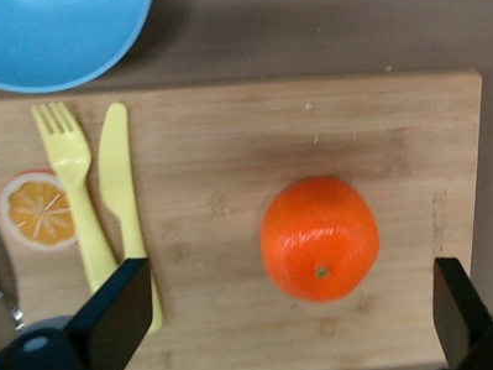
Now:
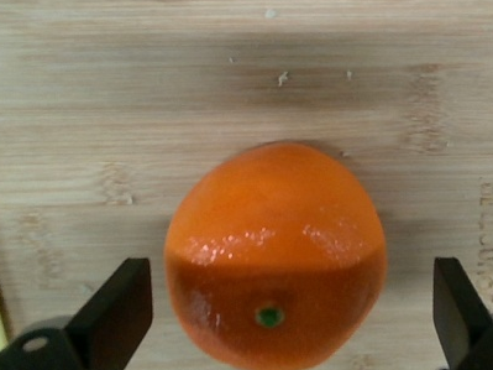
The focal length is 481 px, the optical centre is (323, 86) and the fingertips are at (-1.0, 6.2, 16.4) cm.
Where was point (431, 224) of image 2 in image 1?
[405, 216]
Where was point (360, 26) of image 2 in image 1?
[359, 109]
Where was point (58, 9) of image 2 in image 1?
[186, 109]
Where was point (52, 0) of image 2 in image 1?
[182, 104]
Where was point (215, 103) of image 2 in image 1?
[277, 155]
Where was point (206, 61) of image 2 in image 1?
[272, 132]
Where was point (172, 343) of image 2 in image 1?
[252, 292]
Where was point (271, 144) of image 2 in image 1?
[310, 177]
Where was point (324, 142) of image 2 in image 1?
[340, 174]
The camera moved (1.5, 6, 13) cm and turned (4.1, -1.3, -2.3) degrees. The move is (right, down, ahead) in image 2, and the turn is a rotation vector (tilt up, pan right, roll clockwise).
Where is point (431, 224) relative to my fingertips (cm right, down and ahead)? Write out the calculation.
Same point in image 1: (405, 216)
Lens distortion: small
With the camera's turn undone = (405, 216) rotated by (-4.1, 1.3, 2.3) degrees = (412, 258)
Disparity in y = 258 − 224 = 34 px
Pixels from centre = 258 − 86 = 172 px
Depth = (focal length × move down − pixels from centre × move ahead) ÷ disparity = (481 × 6 − 172 × 13) ÷ 34 = (2886 − 2236) ÷ 34 = 650 ÷ 34 = 19.1 cm
Right of the camera = (x − centre x) × depth ÷ focal length = (431 − 323) × 19.1 ÷ 481 = 4.3 cm
Down from the camera = (y − centre y) × depth ÷ focal length = (224 − 86) × 19.1 ÷ 481 = 5.5 cm
Offset = (right, down, depth) − fingertips = (4.3, 5.5, 19.1) − (-1.0, 6.2, 16.4) = (5.3, -0.7, 2.7) cm
Between the fingers? no
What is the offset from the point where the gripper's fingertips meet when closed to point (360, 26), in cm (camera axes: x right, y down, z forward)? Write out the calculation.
Same point in image 1: (359, 109)
Lens distortion: small
With the camera's turn undone = (359, 109) rotated by (-4.1, 1.3, 2.3) degrees = (369, 145)
Disparity in y = 145 − 26 = 119 px
Pixels from centre = 145 − 86 = 59 px
Depth = (focal length × move down − pixels from centre × move ahead) ÷ disparity = (481 × 6 − 59 × 13) ÷ 119 = (2886 − 767) ÷ 119 = 2119 ÷ 119 = 17.8 cm
Right of the camera = (x − centre x) × depth ÷ focal length = (360 − 323) × 17.8 ÷ 481 = 1.4 cm
Down from the camera = (y − centre y) × depth ÷ focal length = (26 − 86) × 17.8 ÷ 481 = -2.2 cm
Offset = (right, down, depth) − fingertips = (1.4, -2.2, 17.8) − (-1.0, 6.2, 16.4) = (2.4, -8.4, 1.4) cm
Between the fingers? no
